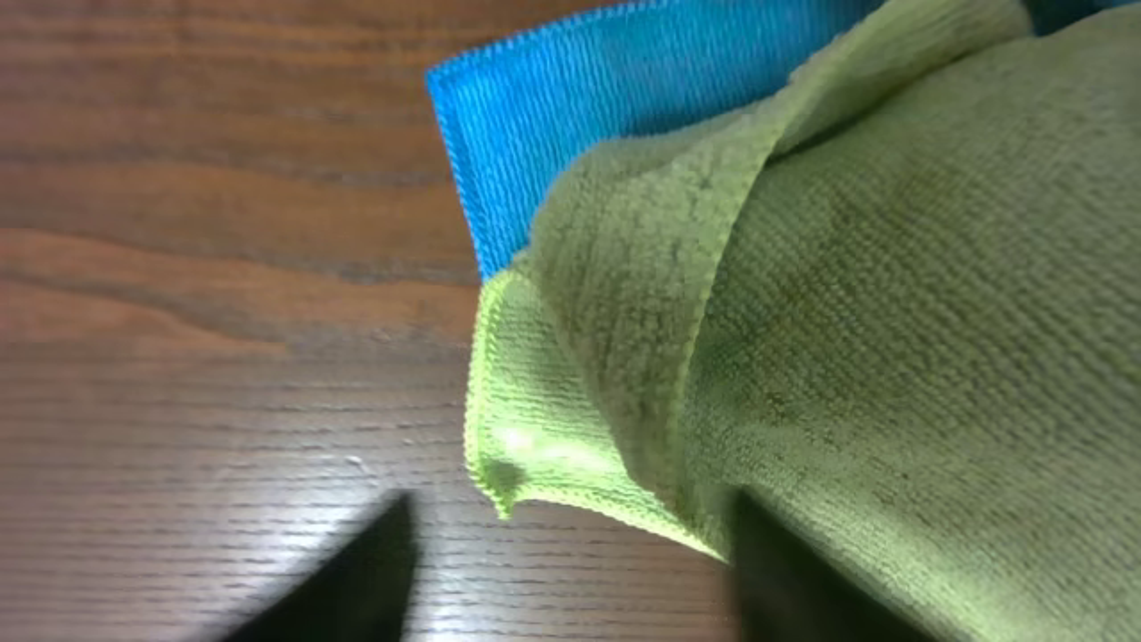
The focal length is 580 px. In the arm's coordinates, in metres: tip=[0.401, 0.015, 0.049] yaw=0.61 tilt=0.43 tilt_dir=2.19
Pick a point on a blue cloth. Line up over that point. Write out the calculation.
Blue cloth: pixel (632, 70)
Spot straight below the gripper: (565, 459)
Offset right in the image ≈ 0.016 m
Offset up in the image ≈ 0.096 m
Image right, in the arm's axes = (cos(yaw), sin(yaw)) = (cos(0.61), sin(0.61)) = (0.820, 0.573)
Image up, in the arm's axes = (-sin(yaw), cos(yaw)) = (-0.573, 0.820)
Move = offset right * image right + offset up * image up = 0.016 * (0.820, 0.573) + 0.096 * (-0.573, 0.820) = (-0.042, 0.088) m
New position = tip + move = (0.401, 0.015) + (-0.042, 0.088) = (0.359, 0.103) m
Distance to move = sqrt((-0.042)^2 + 0.088^2) = 0.098 m
Lined up to begin with (within 0.02 m)? 0.098 >= 0.02, so no
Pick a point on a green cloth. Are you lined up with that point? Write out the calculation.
Green cloth: pixel (810, 312)
Spot straight below the gripper: (565, 459)
Offset right in the image ≈ 0.038 m
Offset up in the image ≈ 0.036 m
Image right, in the arm's axes = (cos(yaw), sin(yaw)) = (cos(0.61), sin(0.61)) = (0.820, 0.573)
Image up, in the arm's axes = (-sin(yaw), cos(yaw)) = (-0.573, 0.820)
Move = offset right * image right + offset up * image up = 0.038 * (0.820, 0.573) + 0.036 * (-0.573, 0.820) = (0.011, 0.051) m
New position = tip + move = (0.401, 0.015) + (0.011, 0.051) = (0.412, 0.066) m
Distance to move = sqrt(0.011^2 + 0.051^2) = 0.052 m
Lined up (within 0.02 m)? 0.052 >= 0.02, so no
